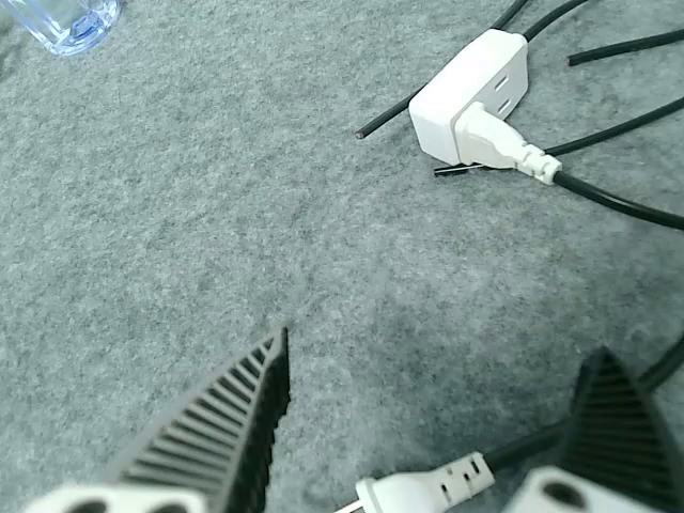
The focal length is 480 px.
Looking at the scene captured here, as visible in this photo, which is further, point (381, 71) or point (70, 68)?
point (70, 68)

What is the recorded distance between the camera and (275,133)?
0.691ft

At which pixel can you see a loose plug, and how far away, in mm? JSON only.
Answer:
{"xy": [412, 495], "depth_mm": 128}

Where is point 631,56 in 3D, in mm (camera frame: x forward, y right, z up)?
(176, 106, 74)

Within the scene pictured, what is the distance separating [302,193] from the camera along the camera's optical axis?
19.4 centimetres

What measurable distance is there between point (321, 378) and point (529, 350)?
0.067 metres

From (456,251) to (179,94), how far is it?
0.159m

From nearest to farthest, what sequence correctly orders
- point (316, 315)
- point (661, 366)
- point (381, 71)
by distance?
point (661, 366), point (316, 315), point (381, 71)

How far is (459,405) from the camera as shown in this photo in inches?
5.82

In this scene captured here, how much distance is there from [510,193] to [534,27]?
0.071m

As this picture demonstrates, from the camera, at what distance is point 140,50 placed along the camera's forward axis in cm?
25.9

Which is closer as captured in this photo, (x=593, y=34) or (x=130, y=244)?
(x=593, y=34)

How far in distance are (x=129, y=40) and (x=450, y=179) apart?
201mm

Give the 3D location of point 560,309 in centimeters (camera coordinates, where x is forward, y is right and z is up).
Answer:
(15.0, 6.8, -1.5)

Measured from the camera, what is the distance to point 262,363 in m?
0.113

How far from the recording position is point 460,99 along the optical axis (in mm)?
160

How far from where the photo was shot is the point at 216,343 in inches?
7.09

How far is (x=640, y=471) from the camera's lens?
0.255 ft
